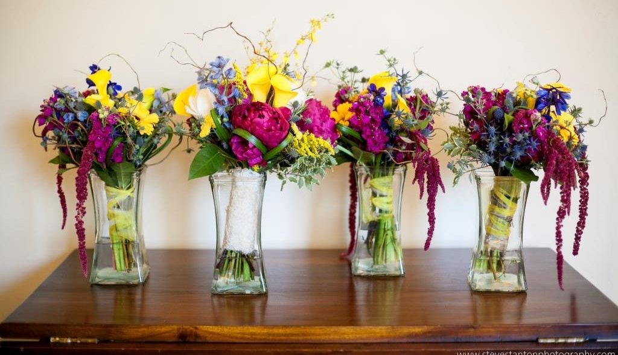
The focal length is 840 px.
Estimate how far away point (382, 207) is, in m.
1.601
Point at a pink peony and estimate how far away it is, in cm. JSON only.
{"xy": [262, 122], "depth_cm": 139.1}
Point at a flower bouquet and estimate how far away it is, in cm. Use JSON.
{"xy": [253, 148], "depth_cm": 141.0}
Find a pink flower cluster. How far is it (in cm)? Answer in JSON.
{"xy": [369, 122], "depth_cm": 152.6}
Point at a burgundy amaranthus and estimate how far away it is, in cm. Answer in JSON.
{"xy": [568, 182], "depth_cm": 136.7}
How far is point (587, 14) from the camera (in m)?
1.786
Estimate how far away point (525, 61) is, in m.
1.795
